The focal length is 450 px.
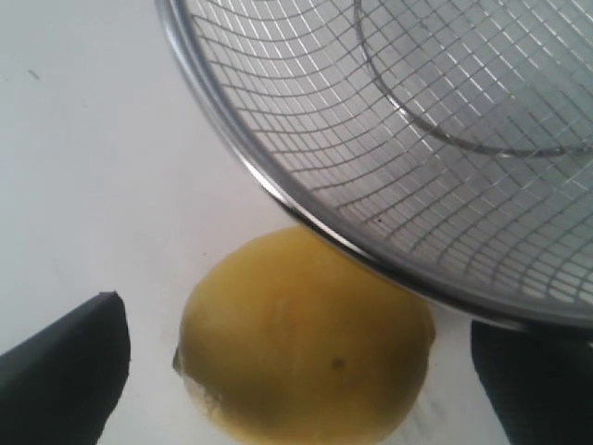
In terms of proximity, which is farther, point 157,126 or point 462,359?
point 157,126

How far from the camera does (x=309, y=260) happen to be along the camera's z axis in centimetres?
11.1

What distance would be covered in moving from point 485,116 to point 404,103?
0.090 feet

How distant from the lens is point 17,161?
17.0 cm

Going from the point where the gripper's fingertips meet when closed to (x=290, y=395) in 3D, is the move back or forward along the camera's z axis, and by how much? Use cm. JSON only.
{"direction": "back", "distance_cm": 1.8}

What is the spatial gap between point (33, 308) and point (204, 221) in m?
0.07

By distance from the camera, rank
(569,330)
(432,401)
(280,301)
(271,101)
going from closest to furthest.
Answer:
(569,330) → (280,301) → (432,401) → (271,101)

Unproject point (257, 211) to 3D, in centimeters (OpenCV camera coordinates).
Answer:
(-1.3, 0.3, 15.9)

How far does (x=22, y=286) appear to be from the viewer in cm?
16.2

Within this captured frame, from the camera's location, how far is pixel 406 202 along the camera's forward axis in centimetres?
15.5

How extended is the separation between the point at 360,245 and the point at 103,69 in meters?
0.14

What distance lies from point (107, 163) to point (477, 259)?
133mm

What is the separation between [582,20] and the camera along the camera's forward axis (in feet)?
0.51

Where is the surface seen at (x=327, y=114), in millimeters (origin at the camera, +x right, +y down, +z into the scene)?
(11, -31, 162)

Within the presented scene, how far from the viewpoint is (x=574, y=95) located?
0.503 ft

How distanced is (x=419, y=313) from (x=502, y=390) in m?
0.02

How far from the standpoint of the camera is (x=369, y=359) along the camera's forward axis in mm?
101

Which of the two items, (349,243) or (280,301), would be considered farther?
(280,301)

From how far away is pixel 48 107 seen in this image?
0.17m

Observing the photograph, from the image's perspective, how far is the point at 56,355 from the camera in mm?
87

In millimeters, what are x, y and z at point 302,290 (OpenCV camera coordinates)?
(2, 21, 107)

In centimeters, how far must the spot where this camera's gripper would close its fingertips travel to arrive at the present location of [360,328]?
2.2

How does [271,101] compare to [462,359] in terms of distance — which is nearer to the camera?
[462,359]

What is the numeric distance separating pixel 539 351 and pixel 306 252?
53 millimetres

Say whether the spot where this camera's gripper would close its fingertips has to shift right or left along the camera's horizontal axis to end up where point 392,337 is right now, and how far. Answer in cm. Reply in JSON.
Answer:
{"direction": "right", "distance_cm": 2.0}

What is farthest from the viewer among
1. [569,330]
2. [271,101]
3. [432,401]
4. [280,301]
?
[271,101]

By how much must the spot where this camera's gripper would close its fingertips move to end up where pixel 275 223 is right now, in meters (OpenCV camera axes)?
(-0.009, -0.024, 0.039)
